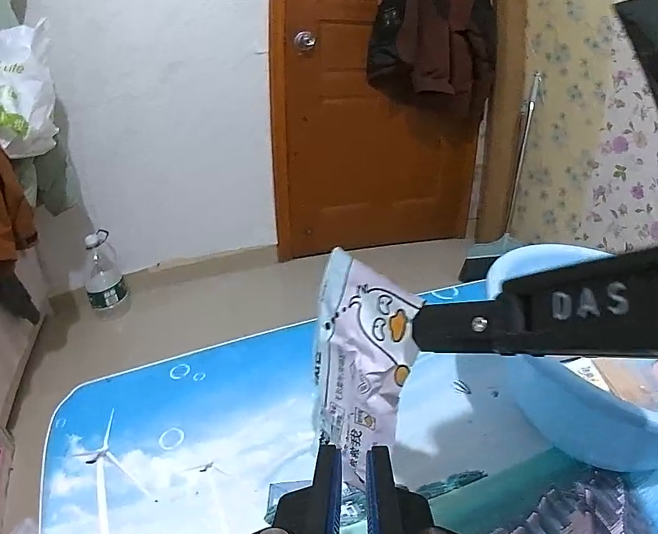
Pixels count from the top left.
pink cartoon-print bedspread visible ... No.
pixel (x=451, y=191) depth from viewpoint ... 1.81 m.
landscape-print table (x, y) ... (x=153, y=434)
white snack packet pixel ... (x=363, y=360)
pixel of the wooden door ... (x=356, y=99)
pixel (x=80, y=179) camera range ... 1.30 m.
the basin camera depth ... 0.20 m.
